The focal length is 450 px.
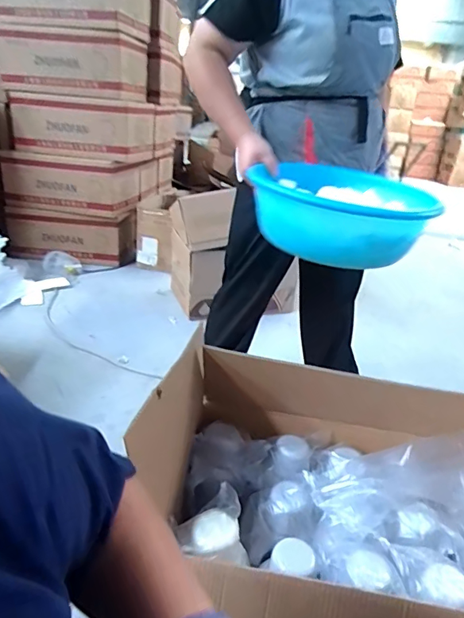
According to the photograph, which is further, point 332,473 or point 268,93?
point 268,93

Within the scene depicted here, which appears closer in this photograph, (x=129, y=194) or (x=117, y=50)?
(x=117, y=50)

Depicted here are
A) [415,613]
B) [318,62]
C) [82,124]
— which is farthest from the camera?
[82,124]

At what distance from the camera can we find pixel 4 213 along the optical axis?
7.309ft

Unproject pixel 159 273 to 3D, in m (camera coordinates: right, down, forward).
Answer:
(-0.376, -0.181, 2.349)

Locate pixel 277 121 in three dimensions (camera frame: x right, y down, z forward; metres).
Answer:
(0.101, -0.420, 1.018)

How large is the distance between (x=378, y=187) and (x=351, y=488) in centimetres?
60.9

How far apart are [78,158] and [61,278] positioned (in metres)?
0.57

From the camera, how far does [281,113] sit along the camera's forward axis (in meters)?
1.01

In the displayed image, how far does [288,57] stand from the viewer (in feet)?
3.05

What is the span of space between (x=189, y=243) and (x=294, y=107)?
89.7cm

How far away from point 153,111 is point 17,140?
65.1 cm

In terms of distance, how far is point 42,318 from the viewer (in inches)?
72.06

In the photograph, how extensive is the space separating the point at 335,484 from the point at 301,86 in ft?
2.68

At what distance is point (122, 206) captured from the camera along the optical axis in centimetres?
222.7

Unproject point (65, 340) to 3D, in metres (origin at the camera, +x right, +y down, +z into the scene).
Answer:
(-0.645, 0.122, 1.752)

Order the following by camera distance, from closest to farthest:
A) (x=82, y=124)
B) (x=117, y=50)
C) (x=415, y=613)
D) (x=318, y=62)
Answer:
(x=415, y=613), (x=318, y=62), (x=117, y=50), (x=82, y=124)

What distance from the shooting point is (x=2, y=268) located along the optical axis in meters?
2.04

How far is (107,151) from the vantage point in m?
2.05

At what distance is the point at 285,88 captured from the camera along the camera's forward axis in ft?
3.21

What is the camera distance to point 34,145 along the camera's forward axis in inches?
82.89

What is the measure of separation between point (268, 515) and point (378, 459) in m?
0.24

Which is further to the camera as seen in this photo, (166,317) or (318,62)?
(166,317)
